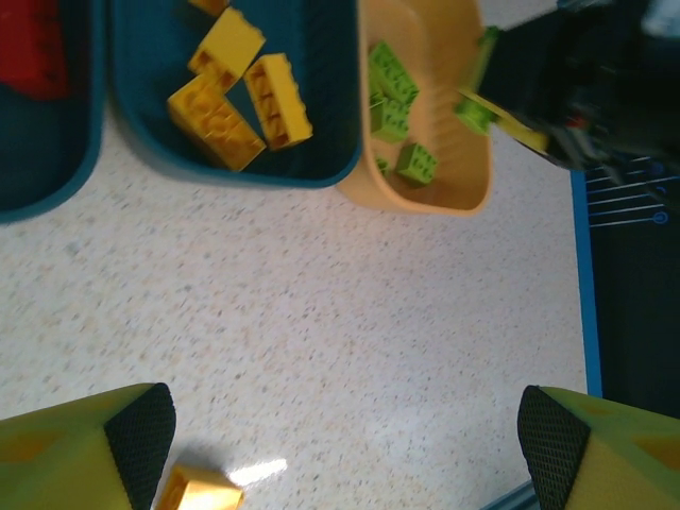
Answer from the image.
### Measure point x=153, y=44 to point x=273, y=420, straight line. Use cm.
28.3

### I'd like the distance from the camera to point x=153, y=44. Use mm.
280

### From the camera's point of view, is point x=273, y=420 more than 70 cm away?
No.

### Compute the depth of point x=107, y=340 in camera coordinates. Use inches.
10.0

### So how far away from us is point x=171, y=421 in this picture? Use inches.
3.7

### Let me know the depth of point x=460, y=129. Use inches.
16.6

